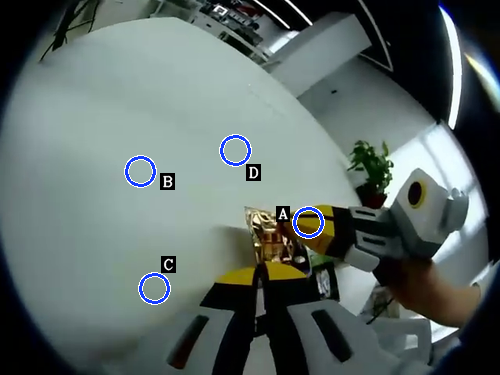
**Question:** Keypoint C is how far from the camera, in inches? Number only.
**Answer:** 3.1

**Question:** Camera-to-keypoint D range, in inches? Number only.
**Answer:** 8.3

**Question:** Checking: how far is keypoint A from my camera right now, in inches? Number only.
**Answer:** 5.5

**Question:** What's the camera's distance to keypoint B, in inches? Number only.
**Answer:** 4.3

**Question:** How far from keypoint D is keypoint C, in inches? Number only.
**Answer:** 7.1

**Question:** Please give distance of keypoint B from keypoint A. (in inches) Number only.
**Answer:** 5.8

